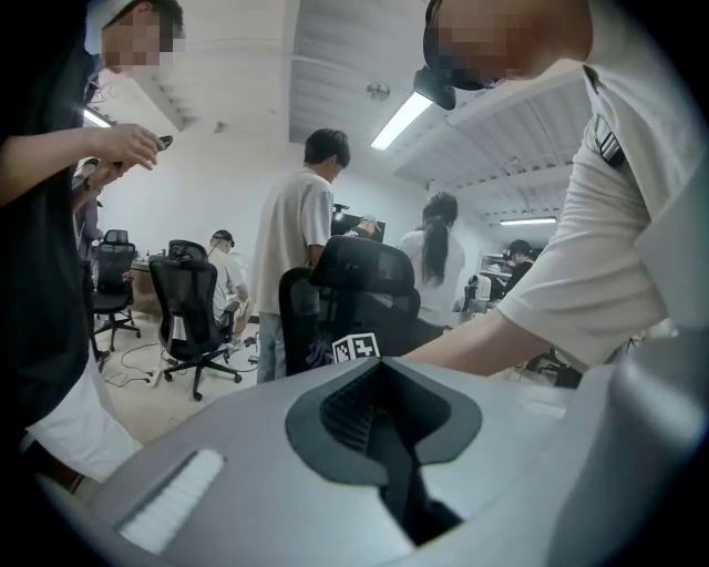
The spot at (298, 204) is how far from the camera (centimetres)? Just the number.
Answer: 66.8
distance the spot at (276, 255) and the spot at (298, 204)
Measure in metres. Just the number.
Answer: 0.244
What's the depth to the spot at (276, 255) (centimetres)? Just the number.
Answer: 69.3
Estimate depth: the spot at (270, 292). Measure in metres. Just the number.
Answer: 0.714
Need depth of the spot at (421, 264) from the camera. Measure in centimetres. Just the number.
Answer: 80.1
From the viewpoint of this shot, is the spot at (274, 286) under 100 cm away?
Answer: Yep
